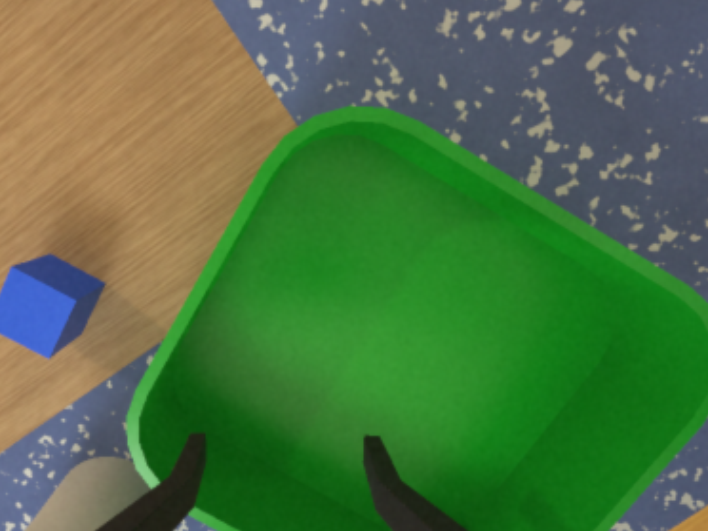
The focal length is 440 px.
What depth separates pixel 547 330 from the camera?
0.949 ft

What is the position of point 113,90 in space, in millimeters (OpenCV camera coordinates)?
(-136, -100, 228)

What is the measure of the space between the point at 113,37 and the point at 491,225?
0.238 meters

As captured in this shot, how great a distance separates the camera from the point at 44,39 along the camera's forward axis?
0.711ft

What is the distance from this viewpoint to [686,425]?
0.238 metres

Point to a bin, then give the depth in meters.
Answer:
(423, 360), 0.283 meters

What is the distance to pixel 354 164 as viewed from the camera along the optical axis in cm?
25.3

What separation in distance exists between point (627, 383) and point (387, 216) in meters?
0.158

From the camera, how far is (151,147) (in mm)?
237

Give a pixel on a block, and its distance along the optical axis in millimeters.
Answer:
(44, 305), 210 millimeters

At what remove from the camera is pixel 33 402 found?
0.844 ft

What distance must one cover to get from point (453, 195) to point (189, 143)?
15.4 centimetres

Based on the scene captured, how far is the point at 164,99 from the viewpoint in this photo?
23.3 cm

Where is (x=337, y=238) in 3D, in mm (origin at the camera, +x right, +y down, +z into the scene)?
(-12, -16, 260)

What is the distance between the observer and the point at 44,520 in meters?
0.219
